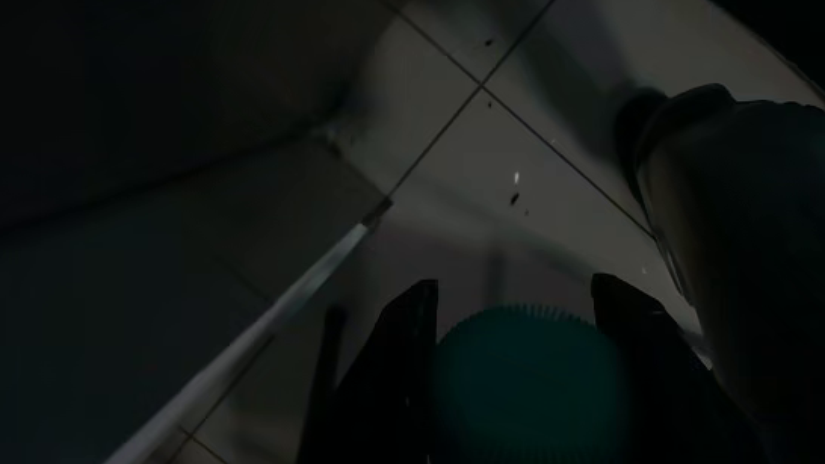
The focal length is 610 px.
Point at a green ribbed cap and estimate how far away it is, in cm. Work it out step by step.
Pixel: (529, 398)
Opposite edges: (431, 419), (628, 423)
Size in pixels = sqrt((628 - 431)^2 + (423 - 419)^2) = 197 px
True size ≈ 2.5 cm
Distance from the camera = focal length * true size / size in pixels = 610 * 2.5 / 197 = 7.7 cm
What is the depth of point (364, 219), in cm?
59.5
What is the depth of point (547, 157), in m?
0.630
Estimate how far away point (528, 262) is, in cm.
65.7
